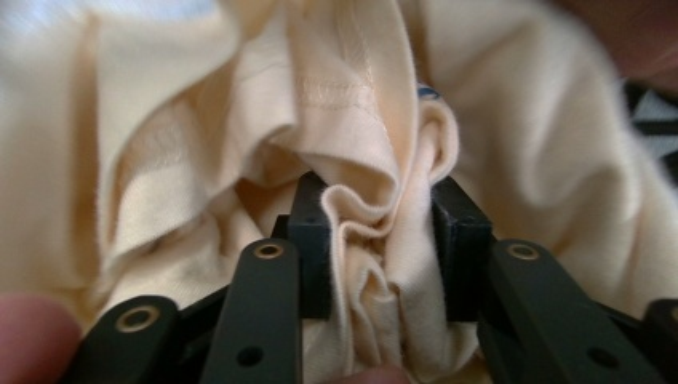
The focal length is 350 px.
Q1. please estimate depth for the spot at column 122, row 335
[centimetres]
A1. 5

Q2. Find the depth of the spot at column 138, row 133. [centimetres]
A2. 9

Q3. What's the distance to the spot at column 467, row 250 from the camera position? [centimetres]
A3. 8

Q4. What is the distance between the camera and the spot at column 416, row 360? [centimetres]
A4. 8

Q5. Guess how far the spot at column 381, row 55 is from the lens. [centimetres]
A5. 9

Q6. What's the depth of the spot at column 155, row 80 in this frame? [centimetres]
A6. 9

Q7. What distance is the spot at column 11, row 128 from the camera at? [centimetres]
A7. 9

